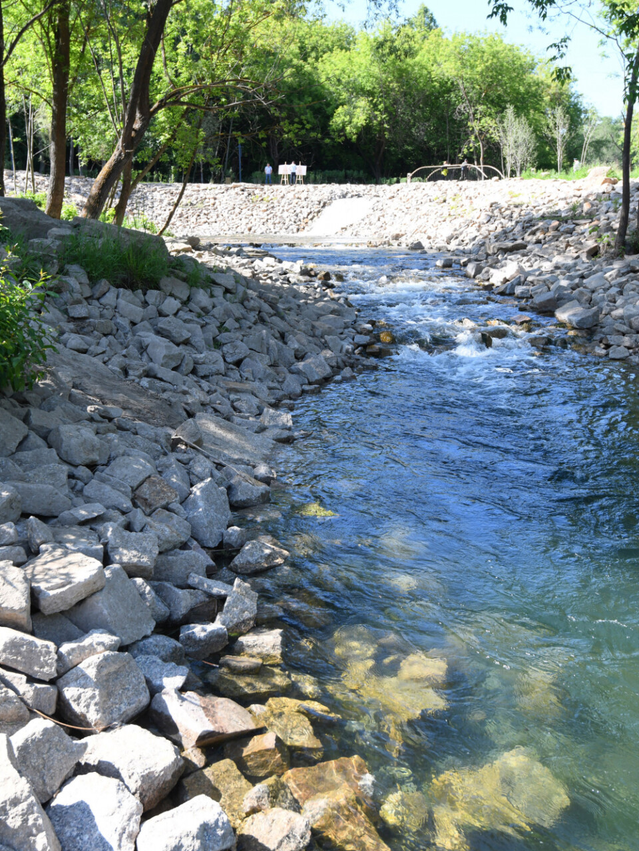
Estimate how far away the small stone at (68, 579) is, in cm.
351.8
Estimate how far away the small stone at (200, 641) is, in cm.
375.2
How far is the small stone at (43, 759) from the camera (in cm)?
272.7
